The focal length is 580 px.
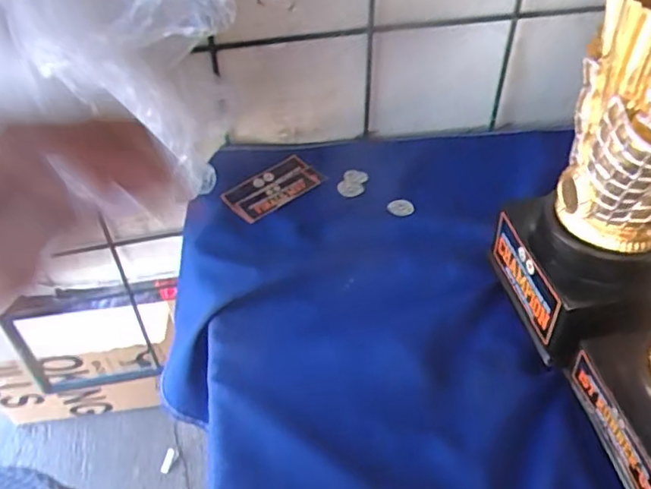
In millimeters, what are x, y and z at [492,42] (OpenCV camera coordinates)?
(235, -285, 819)

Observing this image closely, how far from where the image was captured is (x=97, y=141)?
0.709 ft

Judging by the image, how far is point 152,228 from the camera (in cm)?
90.2

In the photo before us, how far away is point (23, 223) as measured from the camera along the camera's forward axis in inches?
8.59

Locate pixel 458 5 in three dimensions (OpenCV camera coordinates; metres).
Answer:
(0.178, -0.319, 0.775)

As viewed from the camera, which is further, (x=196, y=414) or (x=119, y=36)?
(x=196, y=414)

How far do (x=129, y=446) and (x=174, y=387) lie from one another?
3.066ft

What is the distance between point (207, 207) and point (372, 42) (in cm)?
32.1

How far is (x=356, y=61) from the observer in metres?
0.811

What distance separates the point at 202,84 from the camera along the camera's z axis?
2.363 feet

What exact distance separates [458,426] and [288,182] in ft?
1.378

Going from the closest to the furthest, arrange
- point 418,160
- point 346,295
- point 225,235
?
point 346,295 < point 225,235 < point 418,160

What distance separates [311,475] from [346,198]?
391 mm

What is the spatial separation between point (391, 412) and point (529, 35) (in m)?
0.570

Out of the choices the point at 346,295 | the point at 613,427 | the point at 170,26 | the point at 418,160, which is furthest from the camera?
the point at 418,160

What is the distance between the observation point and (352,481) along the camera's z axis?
521 millimetres

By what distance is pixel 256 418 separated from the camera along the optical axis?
570mm

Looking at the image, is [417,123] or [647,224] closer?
[647,224]

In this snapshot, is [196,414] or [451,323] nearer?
[451,323]

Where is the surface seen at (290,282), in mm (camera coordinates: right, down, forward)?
(-40, 45, 681)

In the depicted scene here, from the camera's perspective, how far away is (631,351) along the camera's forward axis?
534 mm

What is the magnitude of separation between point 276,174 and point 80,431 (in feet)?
3.553

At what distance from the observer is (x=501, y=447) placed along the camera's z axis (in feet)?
1.775
